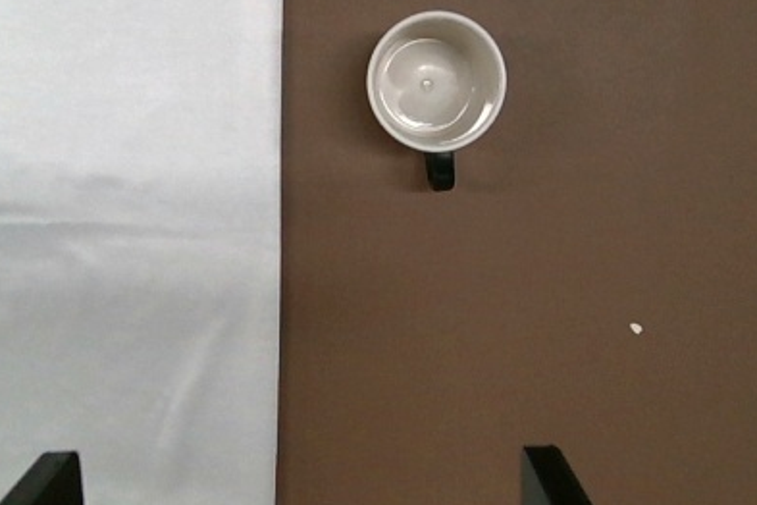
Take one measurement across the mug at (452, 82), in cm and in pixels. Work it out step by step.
Physical span: about 10.3 cm
Edge pixels: (389, 134), (496, 47)
Span in pixels = sqrt((496 - 389)^2 + (134 - 47)^2) = 138 px
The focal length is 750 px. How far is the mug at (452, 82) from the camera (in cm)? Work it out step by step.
Distance = focal length * physical span / span in pixels = 750 * 10.3 / 138 = 56.0 cm
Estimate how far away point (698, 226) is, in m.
0.60
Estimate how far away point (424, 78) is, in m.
0.59
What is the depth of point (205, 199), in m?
0.60
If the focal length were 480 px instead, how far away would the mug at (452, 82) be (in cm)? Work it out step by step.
Distance = focal length * physical span / span in pixels = 480 * 10.3 / 138 = 35.8 cm
